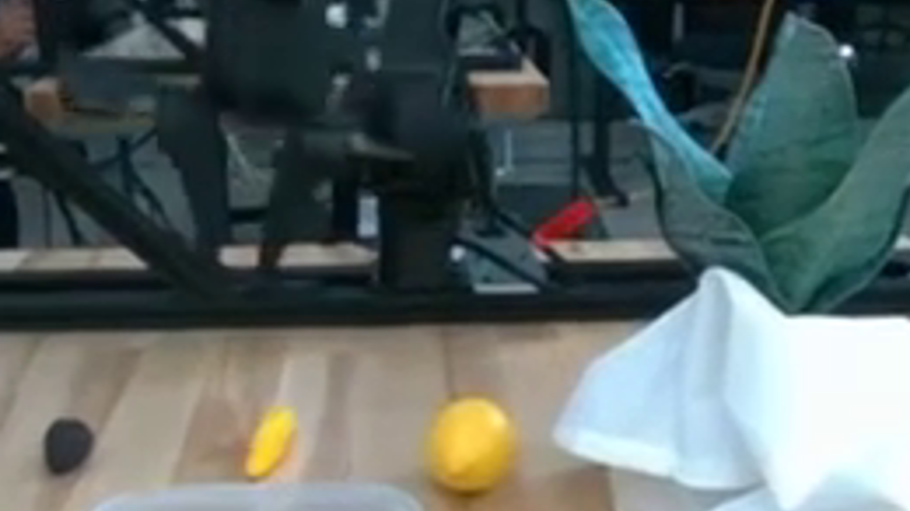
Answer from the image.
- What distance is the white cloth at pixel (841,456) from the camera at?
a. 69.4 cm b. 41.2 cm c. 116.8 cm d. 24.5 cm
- b. 41.2 cm
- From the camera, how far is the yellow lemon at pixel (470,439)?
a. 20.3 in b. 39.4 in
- a. 20.3 in
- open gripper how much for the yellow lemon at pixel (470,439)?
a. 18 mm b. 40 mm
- b. 40 mm
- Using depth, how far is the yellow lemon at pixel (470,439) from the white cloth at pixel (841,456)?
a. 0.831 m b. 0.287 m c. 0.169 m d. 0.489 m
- c. 0.169 m
